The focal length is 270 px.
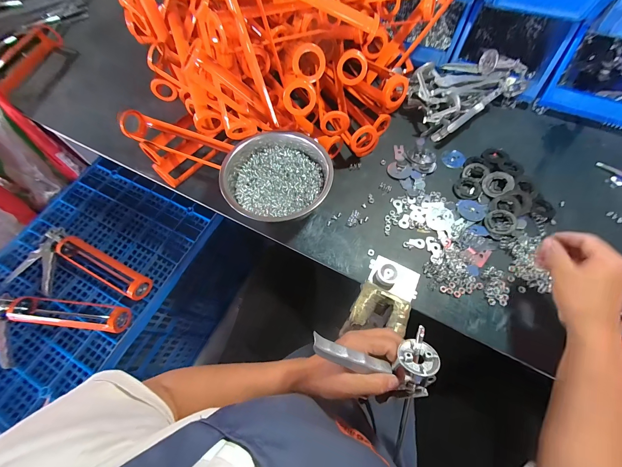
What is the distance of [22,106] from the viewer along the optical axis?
602mm

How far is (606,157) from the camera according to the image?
1.783 ft

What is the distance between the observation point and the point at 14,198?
746 millimetres

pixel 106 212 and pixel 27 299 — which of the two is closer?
pixel 27 299

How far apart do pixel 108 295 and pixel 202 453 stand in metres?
0.595

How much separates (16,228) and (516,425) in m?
1.211

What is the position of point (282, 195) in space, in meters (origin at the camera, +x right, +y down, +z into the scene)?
(-0.051, -0.069, 0.481)

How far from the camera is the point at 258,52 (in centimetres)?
46.2

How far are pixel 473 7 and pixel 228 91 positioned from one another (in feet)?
1.772

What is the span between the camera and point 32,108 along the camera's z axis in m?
0.618

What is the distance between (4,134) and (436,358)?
0.972 meters

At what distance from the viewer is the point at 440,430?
44.1cm

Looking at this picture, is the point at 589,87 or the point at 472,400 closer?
the point at 472,400

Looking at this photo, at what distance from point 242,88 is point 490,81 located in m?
0.523

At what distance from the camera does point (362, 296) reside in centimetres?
39.6

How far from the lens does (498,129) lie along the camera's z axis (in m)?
0.585

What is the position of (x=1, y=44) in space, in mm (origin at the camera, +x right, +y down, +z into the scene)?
(-837, -510, 720)

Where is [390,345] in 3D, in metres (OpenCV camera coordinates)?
(0.093, 0.132, 0.312)

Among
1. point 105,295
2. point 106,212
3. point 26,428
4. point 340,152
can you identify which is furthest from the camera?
point 106,212

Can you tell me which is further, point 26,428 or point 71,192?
point 71,192

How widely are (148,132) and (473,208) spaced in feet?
2.200

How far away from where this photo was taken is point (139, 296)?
606mm

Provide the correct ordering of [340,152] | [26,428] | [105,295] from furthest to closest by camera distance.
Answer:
[105,295], [340,152], [26,428]
